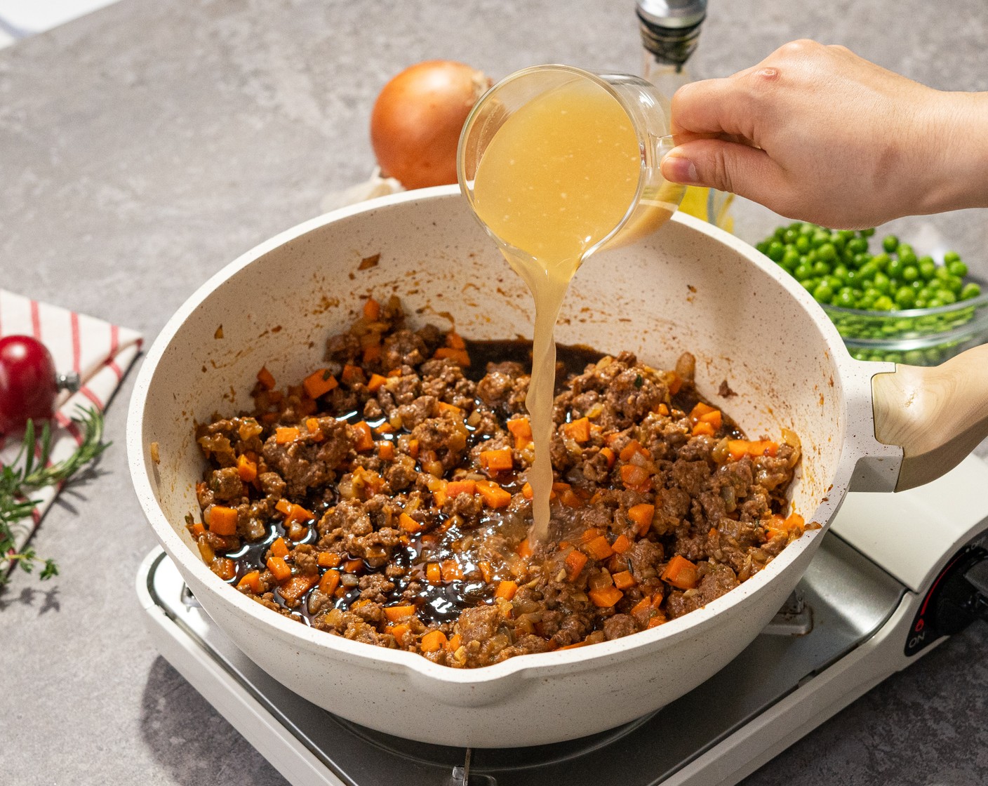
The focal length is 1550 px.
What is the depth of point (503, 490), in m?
0.670
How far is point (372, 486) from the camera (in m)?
0.670
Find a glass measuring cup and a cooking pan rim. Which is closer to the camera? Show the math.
Glass measuring cup: at (634, 111), depth: about 60.1 cm
Cooking pan rim: at (413, 660), depth: about 50.8 cm
Comparison: 50.8 < 60.1
Closer to the camera: cooking pan rim
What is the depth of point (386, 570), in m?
0.635
